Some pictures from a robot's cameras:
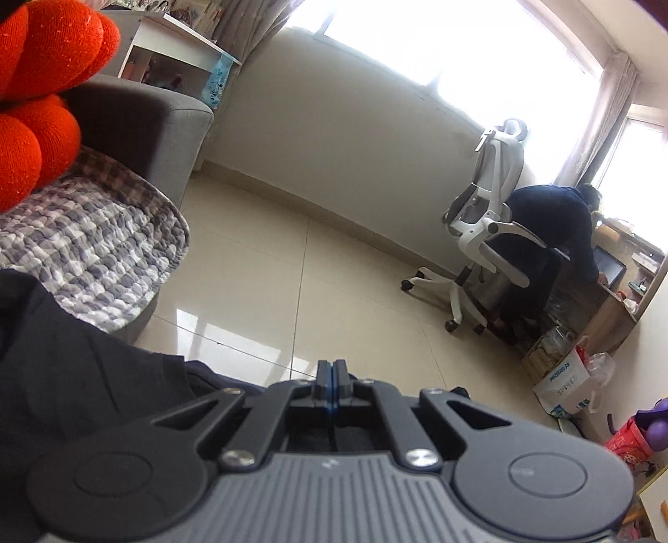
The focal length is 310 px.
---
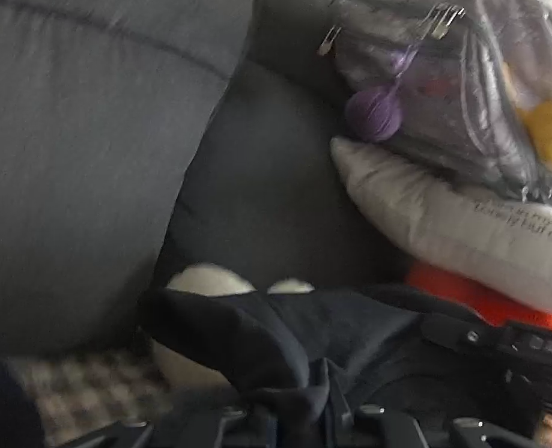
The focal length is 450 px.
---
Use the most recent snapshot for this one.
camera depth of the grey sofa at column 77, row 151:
30.3 centimetres
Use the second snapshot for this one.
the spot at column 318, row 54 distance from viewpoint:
49.0 centimetres
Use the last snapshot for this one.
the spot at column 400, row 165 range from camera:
52.4 centimetres
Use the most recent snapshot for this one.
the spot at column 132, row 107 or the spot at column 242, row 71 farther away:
the spot at column 242, row 71
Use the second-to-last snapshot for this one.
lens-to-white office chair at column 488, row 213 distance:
128.2 centimetres
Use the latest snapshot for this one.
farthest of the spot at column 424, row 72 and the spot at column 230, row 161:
the spot at column 230, row 161
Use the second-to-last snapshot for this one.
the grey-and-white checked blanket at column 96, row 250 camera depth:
26.8 centimetres
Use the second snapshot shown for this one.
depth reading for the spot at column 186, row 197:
44.8 centimetres
